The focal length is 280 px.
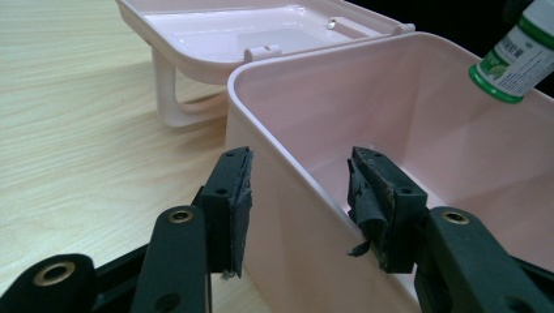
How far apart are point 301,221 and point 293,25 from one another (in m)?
0.264

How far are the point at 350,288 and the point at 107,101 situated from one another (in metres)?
0.286

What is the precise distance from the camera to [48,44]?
317 millimetres

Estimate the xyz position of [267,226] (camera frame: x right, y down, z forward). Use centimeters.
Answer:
(-0.5, 3.4, 14.0)

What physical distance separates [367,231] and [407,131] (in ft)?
0.806

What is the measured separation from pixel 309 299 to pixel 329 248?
0.045 meters

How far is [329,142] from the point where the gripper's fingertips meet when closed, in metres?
0.162

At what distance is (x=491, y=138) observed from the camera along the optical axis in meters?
0.238

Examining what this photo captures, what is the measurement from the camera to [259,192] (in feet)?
0.421

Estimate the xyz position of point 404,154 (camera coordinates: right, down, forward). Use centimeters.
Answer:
(13.6, -0.2, 30.3)

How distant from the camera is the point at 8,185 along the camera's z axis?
20.2 cm

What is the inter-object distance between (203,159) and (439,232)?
0.220 metres

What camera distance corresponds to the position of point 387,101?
0.279 meters

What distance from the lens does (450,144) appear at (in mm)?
265

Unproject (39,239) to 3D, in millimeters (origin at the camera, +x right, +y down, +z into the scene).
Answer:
(-154, 54, 183)

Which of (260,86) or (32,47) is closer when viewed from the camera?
(260,86)

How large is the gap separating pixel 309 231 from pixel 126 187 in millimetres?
179

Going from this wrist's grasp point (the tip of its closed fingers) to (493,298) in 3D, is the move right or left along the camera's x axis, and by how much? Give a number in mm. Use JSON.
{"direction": "right", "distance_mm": 27}

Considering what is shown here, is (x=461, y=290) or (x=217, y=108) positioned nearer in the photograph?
(x=461, y=290)

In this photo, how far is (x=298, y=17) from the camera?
32.3 cm

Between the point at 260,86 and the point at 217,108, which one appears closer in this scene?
the point at 260,86

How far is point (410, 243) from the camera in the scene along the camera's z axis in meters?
0.074

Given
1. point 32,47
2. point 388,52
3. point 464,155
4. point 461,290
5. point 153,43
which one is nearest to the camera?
point 461,290

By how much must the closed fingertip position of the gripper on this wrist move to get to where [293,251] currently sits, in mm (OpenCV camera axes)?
(-3, 33, 7)

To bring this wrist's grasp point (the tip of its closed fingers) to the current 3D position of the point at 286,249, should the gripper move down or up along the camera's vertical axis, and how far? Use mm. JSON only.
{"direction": "down", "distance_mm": 34}

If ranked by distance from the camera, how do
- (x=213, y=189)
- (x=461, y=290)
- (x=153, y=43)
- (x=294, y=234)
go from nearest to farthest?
1. (x=461, y=290)
2. (x=213, y=189)
3. (x=294, y=234)
4. (x=153, y=43)

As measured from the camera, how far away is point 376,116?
0.290 m
